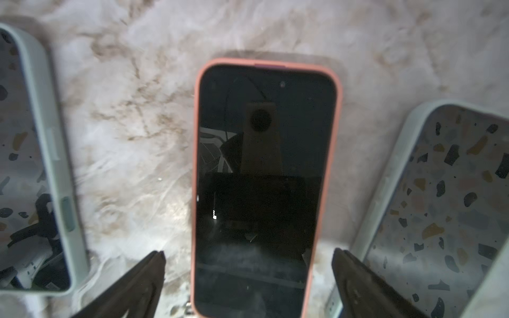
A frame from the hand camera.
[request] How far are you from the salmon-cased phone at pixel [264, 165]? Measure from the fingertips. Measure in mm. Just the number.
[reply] 47
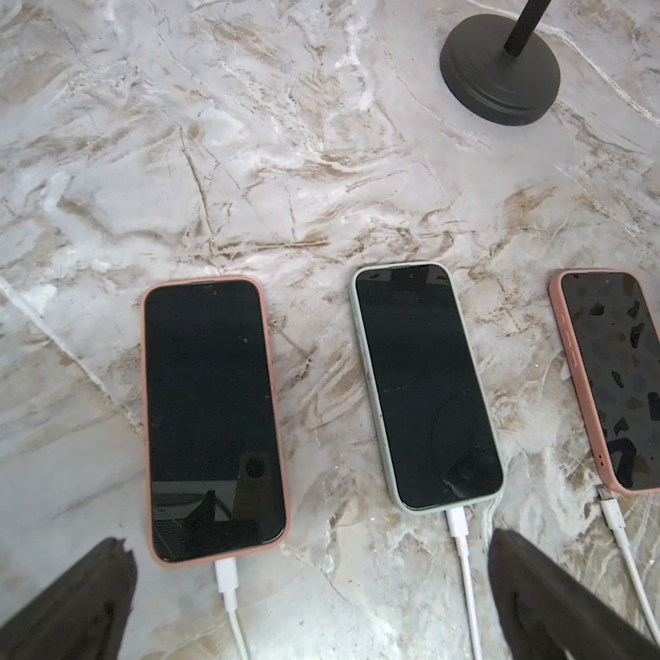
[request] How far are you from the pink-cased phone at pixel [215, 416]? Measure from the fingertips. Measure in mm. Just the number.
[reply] 124
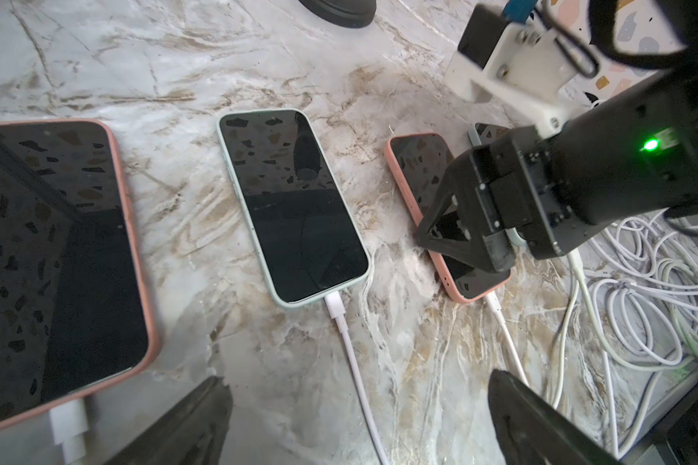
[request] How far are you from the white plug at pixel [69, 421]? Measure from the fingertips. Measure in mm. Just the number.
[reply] 135
